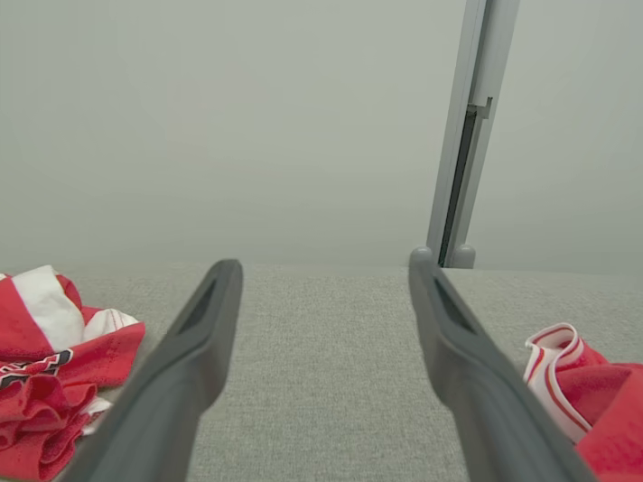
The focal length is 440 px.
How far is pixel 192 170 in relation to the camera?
2.463 ft

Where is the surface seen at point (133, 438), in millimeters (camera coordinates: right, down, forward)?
(-27, 28, 62)

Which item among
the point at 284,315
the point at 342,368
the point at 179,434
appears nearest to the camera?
the point at 179,434

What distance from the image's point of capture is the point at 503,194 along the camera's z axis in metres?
0.784

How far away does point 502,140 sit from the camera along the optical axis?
0.748 metres

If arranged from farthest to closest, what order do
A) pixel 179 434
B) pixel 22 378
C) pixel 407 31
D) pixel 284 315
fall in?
pixel 407 31, pixel 284 315, pixel 22 378, pixel 179 434

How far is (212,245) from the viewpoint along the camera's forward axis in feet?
2.629

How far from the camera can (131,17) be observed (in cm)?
66.8

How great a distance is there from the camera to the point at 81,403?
243mm

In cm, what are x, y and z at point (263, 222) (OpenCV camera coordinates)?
(-9.9, -3.2, 78.7)

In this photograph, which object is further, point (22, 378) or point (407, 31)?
point (407, 31)

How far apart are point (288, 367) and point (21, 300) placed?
170 millimetres

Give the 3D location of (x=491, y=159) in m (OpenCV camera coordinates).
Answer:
(0.295, -0.141, 0.760)

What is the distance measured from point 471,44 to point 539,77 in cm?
12.7

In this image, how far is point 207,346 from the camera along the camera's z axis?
0.078 m

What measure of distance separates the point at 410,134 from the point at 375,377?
0.523 meters

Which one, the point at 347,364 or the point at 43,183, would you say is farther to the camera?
the point at 43,183

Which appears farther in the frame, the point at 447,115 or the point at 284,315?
the point at 447,115

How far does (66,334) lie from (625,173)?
2.883ft

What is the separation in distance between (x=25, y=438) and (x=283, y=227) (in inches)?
23.08

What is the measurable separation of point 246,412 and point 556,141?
714 mm

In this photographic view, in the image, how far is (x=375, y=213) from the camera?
78.4 cm

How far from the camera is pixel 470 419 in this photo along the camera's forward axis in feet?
0.233
